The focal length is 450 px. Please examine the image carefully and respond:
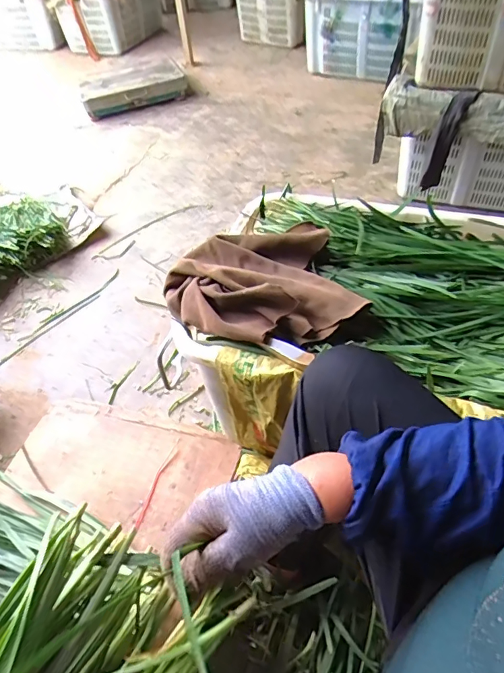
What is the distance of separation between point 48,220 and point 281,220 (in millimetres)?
909

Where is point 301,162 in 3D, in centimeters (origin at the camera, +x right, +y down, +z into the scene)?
(20.1, -70.7, 183.0)

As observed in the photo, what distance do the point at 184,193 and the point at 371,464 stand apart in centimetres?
157.2

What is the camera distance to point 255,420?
766 millimetres

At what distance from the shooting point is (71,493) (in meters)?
0.668

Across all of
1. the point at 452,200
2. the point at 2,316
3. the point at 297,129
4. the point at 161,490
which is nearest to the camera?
the point at 161,490

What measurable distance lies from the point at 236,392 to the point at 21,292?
1.027 metres

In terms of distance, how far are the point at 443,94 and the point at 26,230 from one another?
1.338 meters

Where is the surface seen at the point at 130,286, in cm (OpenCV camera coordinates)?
(-37.4, -15.5, 138.9)

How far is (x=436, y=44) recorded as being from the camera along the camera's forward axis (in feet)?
4.112

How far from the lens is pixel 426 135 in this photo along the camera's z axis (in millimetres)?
1357

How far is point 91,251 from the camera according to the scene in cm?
152.7

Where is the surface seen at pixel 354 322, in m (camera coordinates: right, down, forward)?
(0.161, -0.022, 0.713)

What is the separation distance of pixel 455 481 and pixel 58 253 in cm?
145.8

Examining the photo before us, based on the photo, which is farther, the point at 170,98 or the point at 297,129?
the point at 170,98

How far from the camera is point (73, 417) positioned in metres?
0.761

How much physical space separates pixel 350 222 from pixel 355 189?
874 millimetres

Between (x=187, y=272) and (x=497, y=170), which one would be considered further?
(x=497, y=170)

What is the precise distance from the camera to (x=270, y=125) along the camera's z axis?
2.126 m

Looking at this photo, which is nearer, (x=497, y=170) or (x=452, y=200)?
(x=497, y=170)

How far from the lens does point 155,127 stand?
2185mm

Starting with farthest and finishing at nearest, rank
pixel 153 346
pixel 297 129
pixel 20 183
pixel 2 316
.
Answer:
pixel 297 129, pixel 20 183, pixel 2 316, pixel 153 346

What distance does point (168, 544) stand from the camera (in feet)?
1.183
